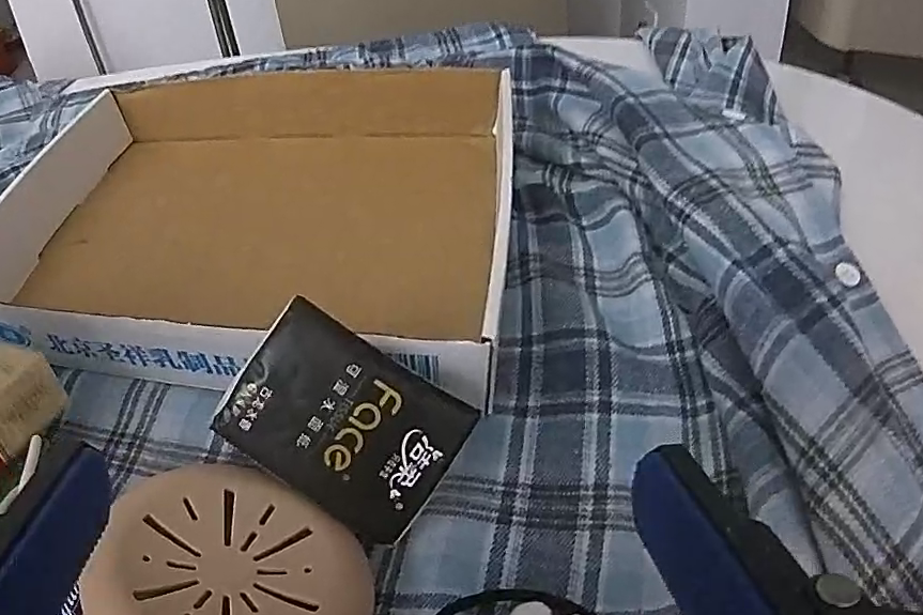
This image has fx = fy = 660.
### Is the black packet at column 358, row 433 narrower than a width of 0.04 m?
No.

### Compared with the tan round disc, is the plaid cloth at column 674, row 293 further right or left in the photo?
Right.

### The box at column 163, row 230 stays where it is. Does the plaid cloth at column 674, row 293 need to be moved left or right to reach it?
Left.

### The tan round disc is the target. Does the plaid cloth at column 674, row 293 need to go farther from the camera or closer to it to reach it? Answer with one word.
Closer.

